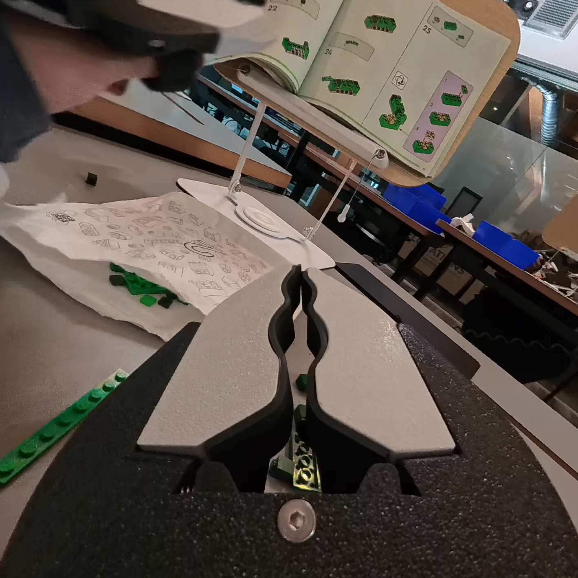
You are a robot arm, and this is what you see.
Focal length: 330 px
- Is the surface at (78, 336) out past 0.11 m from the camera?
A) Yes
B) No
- A) Yes
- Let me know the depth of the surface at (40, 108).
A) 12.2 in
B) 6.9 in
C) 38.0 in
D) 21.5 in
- B) 6.9 in
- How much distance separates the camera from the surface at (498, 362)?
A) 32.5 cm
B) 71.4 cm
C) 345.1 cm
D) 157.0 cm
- D) 157.0 cm
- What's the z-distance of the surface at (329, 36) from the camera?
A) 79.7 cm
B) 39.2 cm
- B) 39.2 cm
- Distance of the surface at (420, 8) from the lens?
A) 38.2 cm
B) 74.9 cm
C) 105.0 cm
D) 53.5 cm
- A) 38.2 cm
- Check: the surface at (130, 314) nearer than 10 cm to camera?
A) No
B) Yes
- A) No
